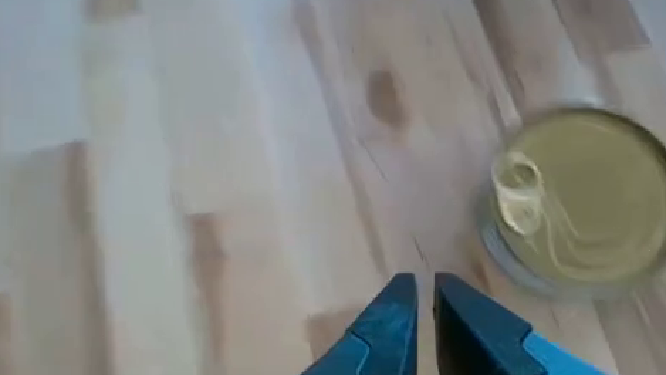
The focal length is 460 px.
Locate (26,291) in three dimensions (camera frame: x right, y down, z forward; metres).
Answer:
(-0.143, 0.050, 0.232)

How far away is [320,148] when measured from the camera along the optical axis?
9.47 inches

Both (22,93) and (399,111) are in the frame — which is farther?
(22,93)

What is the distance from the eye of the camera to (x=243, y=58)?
0.857 ft

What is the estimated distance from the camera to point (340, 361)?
0.065m

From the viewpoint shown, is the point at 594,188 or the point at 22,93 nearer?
the point at 594,188

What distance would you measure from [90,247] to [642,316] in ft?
0.872

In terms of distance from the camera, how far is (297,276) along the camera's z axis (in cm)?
22.1

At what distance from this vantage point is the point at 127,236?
236 millimetres

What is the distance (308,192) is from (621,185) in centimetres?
15.8

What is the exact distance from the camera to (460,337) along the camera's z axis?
0.252ft

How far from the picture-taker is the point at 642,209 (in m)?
0.214

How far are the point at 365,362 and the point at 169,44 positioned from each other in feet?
0.809

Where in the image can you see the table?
[423,304]

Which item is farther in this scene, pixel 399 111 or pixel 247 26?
pixel 247 26

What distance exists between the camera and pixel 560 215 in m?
0.217

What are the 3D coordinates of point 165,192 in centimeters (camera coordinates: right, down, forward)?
(-8.2, 0.3, 24.1)

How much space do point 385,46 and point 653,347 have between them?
0.202 m
